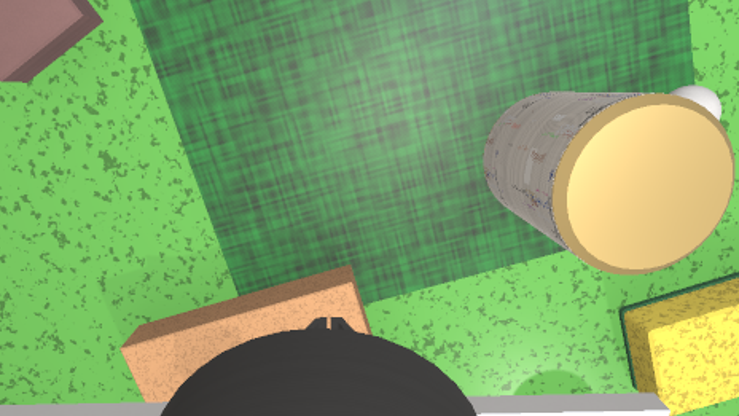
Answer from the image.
Judging by the wrist camera, the tool tip reaches alignment with the sponge at column 698, row 341 by moving down.
To line up with the block at column 23, row 15, the gripper must shift left.
Relative to my fingers, the can at column 613, row 174 is on my right.
Distance from the fingertips to pixel column 314, row 144: 17.8 cm.
For the TCP to aim directly at pixel column 696, row 389, the required in-plane correction is 22.2 cm to the right and 12.1 cm down.
For the fingertips to be even with the can at column 613, row 174, the arm must advance 6.7 cm.
In the photo, the sponge at column 698, row 341 is found to the right of the gripper.
